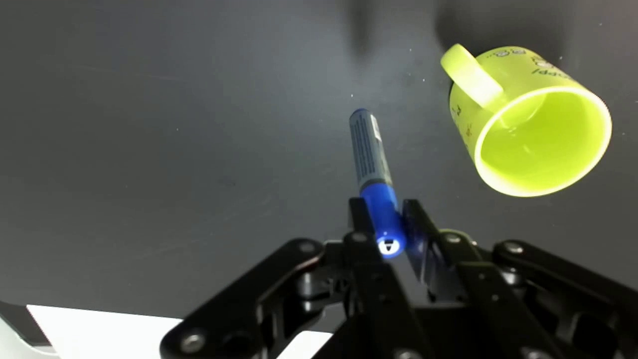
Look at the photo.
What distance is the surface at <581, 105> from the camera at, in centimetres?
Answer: The depth is 26.0 centimetres.
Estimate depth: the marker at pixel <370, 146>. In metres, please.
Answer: It's 0.204 metres away.
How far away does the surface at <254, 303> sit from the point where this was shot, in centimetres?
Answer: Around 9.3 centimetres.
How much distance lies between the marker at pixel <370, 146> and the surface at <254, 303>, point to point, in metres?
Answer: Roughly 0.130 metres in a straight line.
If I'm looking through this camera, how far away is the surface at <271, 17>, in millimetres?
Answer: It's 305 millimetres away.
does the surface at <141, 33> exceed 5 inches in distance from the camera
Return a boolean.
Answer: true
